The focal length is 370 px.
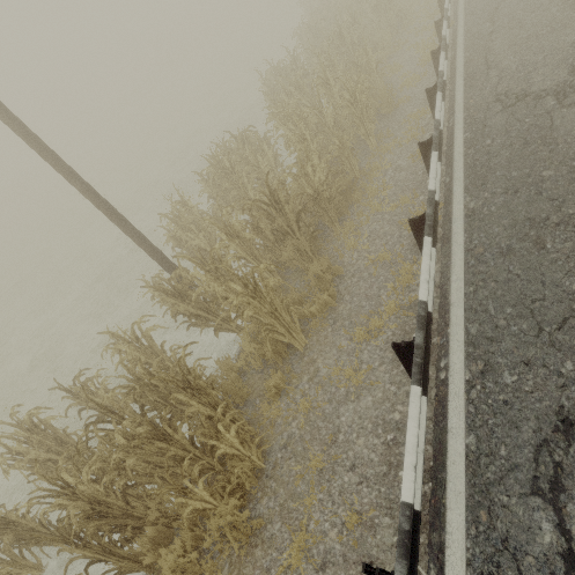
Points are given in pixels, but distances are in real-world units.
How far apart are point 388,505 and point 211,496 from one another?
1.94 m

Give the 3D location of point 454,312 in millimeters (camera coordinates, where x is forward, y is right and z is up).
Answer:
(4752, 2128, -327)

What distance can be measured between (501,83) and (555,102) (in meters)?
1.68

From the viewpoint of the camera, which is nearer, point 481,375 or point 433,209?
point 481,375

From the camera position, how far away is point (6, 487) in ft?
27.6

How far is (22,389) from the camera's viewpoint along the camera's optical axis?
454 inches

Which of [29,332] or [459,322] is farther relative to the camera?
[29,332]

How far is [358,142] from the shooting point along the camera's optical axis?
9717 millimetres

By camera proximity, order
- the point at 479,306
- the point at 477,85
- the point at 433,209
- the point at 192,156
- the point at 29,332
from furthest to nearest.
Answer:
the point at 192,156 > the point at 29,332 > the point at 477,85 > the point at 433,209 > the point at 479,306

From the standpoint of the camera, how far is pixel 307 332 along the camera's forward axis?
608cm

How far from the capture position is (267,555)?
409cm

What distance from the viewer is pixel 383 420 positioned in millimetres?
4437

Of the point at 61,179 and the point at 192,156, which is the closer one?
the point at 192,156

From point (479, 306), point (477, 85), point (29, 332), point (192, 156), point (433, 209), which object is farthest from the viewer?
point (192, 156)

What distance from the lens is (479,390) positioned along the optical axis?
396 cm

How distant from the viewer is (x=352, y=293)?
615 cm

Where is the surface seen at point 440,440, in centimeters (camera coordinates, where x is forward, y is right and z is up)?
(389, 160, -160)

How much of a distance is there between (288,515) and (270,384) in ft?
5.52

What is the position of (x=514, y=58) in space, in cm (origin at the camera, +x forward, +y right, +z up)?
(803, 486, 491)

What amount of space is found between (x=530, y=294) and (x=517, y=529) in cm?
248

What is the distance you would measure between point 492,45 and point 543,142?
189 inches

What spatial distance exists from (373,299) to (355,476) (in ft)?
8.59
